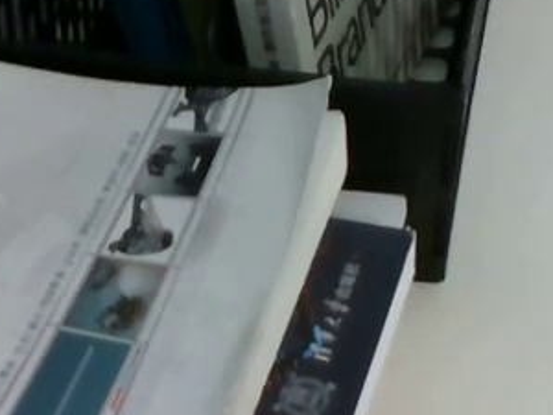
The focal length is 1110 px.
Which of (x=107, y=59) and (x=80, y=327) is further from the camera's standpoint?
(x=107, y=59)

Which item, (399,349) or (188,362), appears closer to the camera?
(188,362)

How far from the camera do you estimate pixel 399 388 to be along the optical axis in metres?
0.38

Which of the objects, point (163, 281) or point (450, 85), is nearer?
point (163, 281)

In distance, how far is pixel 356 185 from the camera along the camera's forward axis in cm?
37.7

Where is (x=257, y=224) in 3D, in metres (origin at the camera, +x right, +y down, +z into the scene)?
(-0.005, 0.005, 0.305)

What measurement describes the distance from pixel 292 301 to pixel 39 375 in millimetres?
70

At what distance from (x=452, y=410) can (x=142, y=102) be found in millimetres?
143

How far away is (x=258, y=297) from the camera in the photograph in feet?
0.95

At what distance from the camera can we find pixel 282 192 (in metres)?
0.31

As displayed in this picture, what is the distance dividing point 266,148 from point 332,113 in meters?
0.03

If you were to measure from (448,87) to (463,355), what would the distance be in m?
0.10

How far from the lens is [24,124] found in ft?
1.13

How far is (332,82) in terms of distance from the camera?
0.35 m

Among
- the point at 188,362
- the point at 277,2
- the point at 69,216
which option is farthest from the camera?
the point at 277,2

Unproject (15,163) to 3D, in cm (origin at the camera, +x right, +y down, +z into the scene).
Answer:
(-7.7, -1.3, 33.4)

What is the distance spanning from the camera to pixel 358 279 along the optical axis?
315mm

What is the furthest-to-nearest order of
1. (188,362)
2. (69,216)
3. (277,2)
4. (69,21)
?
(69,21) → (277,2) → (69,216) → (188,362)

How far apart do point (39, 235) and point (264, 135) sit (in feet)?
0.23

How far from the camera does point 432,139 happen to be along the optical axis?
35.7cm

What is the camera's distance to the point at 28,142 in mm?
340

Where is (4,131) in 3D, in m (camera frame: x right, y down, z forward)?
(-0.082, -0.023, 0.344)

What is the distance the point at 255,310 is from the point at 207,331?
0.01 m
